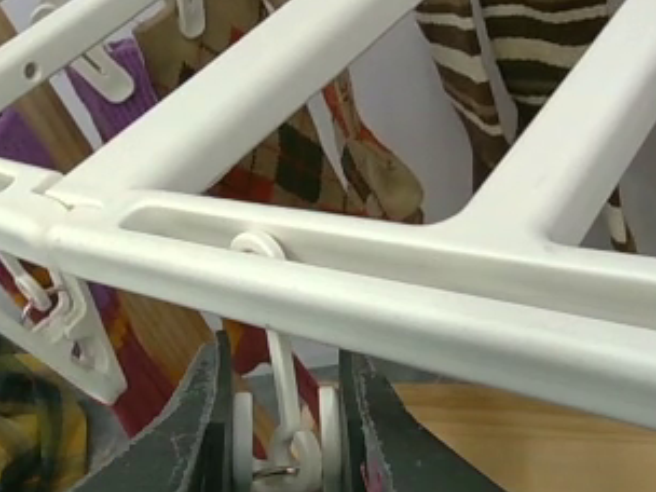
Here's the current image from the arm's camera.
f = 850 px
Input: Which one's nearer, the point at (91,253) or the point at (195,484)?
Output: point at (195,484)
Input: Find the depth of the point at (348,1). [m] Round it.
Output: 0.21
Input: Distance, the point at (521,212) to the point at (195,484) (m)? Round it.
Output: 0.06
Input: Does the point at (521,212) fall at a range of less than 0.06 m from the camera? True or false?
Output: false
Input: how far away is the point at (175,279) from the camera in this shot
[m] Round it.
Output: 0.13
